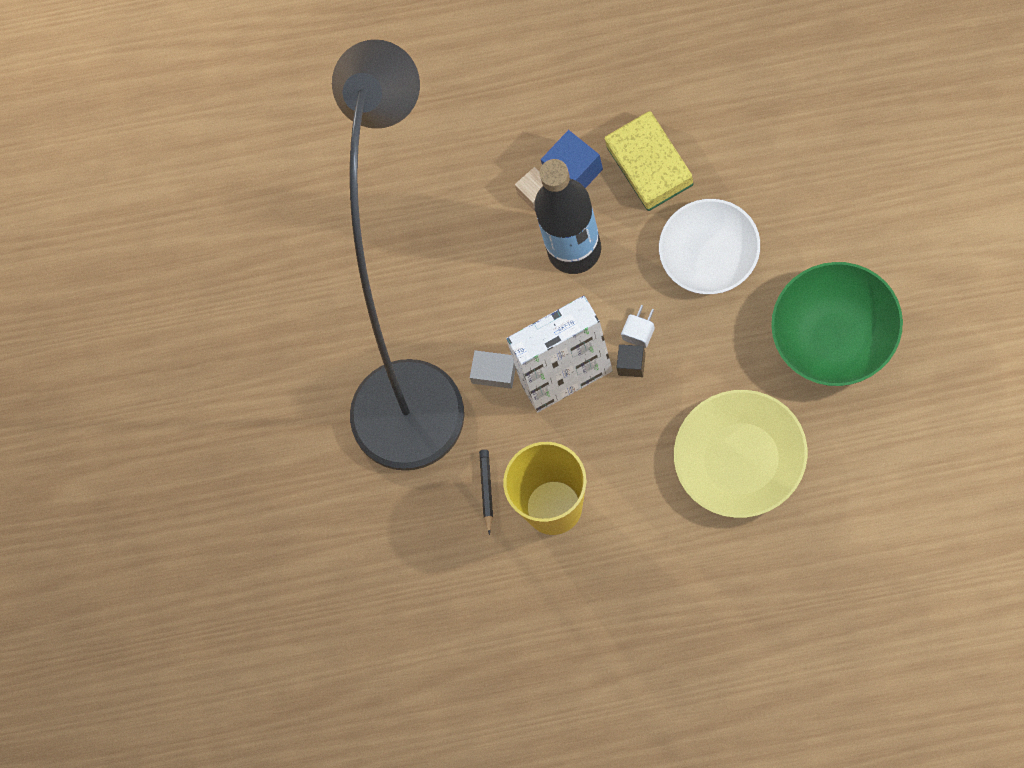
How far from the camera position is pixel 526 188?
4.450m

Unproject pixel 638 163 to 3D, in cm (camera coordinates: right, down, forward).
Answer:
(13.8, -24.1, 444.5)

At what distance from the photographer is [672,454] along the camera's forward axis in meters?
4.368

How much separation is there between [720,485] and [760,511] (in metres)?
0.059

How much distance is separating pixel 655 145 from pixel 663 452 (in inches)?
13.55

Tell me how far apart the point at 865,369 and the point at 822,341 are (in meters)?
0.061

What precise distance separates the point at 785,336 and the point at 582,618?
37.5 centimetres

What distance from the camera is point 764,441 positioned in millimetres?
4358

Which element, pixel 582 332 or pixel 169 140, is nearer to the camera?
pixel 582 332

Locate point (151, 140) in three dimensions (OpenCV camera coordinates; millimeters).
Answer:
(-404, -273, 4548)

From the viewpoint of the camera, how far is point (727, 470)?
435.2cm

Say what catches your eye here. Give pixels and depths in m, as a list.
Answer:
- pencil (486, 488): 4.368 m
- block (631, 360): 4.378 m

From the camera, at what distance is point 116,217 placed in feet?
14.840

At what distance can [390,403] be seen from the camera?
440.1 cm

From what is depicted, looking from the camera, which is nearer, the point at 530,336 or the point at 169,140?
the point at 530,336

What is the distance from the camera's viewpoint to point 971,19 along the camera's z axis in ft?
14.725

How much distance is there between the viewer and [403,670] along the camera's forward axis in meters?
4.325
